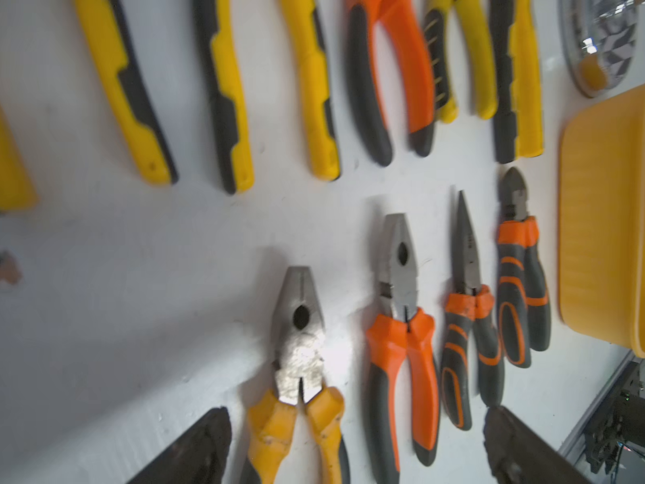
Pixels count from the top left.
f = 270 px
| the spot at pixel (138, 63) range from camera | 11 centimetres |
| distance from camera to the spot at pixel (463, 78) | 20 centimetres |
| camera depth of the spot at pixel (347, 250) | 16 centimetres |
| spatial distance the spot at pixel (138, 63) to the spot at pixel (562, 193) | 35 centimetres |
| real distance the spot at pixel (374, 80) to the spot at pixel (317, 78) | 3 centimetres |
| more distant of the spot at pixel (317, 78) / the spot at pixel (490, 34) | the spot at pixel (490, 34) |
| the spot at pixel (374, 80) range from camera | 14 centimetres |
